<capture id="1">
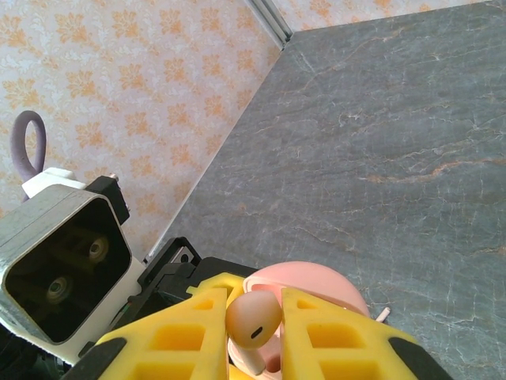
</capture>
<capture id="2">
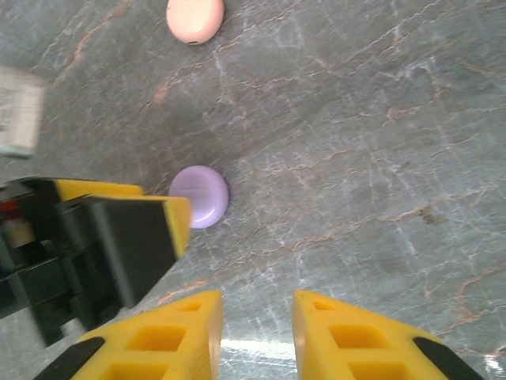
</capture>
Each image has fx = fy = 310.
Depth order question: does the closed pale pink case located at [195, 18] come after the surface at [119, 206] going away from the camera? yep
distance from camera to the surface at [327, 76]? roughly 22.8 cm
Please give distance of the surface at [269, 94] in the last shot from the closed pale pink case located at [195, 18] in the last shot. roughly 8.6 cm
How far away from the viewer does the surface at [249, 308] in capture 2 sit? roughly 24.2 cm
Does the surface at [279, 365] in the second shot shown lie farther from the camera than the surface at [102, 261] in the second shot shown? yep
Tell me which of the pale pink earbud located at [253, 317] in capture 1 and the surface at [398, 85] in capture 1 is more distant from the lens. the surface at [398, 85] in capture 1
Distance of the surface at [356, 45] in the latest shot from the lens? roughly 22.2 cm
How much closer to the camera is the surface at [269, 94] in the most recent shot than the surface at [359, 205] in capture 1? 17.3 cm
